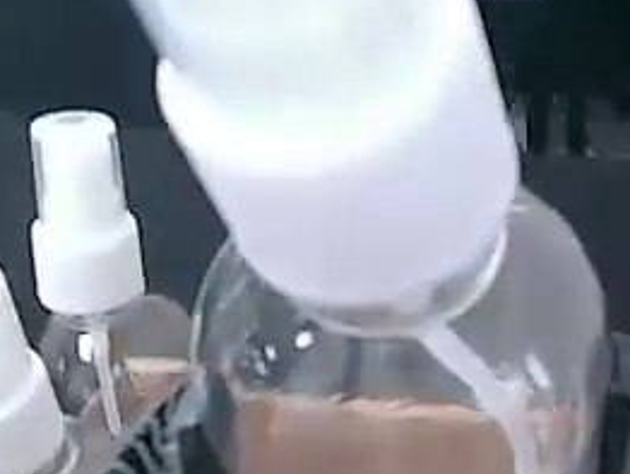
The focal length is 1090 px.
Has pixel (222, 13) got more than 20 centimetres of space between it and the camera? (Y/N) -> N
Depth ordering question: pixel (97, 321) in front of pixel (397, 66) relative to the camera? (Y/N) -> N
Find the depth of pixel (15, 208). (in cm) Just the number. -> 44.1
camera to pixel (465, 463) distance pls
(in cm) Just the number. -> 11.2
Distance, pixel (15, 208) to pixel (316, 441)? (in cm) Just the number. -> 35.0
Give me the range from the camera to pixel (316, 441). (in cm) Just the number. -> 11.1
